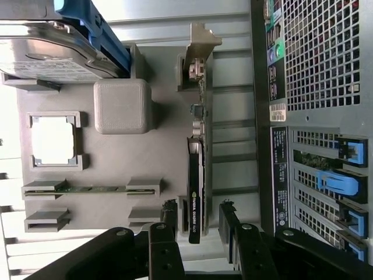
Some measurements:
Pick the nearer of the spot at x=76, y=237 and the gpu seen at x=195, y=175. Tell me briefly.
Answer: The gpu seen at x=195, y=175 is nearer.
50 cm: is the spot at x=207, y=258 farther than that from the camera? Write 1 for yes and 0 for no.
Answer: 0
What distance separates the spot at x=44, y=194 from the camera? I need it in cm. Tell me briefly.
Answer: Depth: 23.8 cm.
Estimate the real-world distance between the gpu seen at x=195, y=175 and the spot at x=355, y=231. I need it in cm. Tell me briefly.
Answer: ~11.1 cm
Can you tell if the spot at x=324, y=164 is closer to the camera than the spot at x=37, y=147? Write 1 for yes and 0 for no.
Answer: 1
If I'm looking through this camera, how far away is the spot at x=85, y=115? I need it in cm. Tell me briefly.
Answer: Around 25.7 cm.
